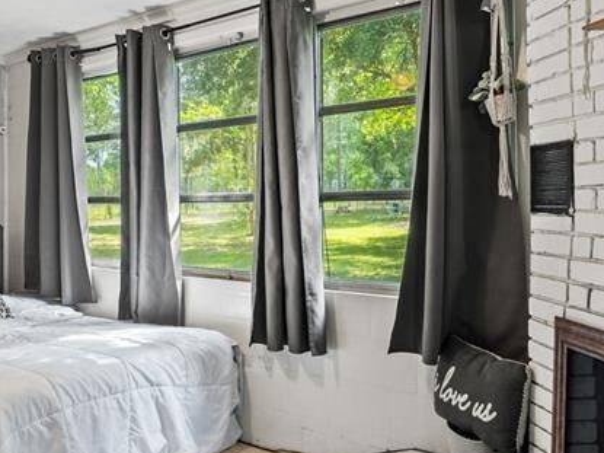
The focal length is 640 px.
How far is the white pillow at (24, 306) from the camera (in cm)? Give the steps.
Edges: (7, 305), (52, 308)
Real size: about 28.9 cm
Apparent size = sqrt((52 - 7)^2 + (308 - 305)^2) = 45 px
Depth = focal length * real size / apparent size = 640 * 28.9 / 45 = 411.0 cm
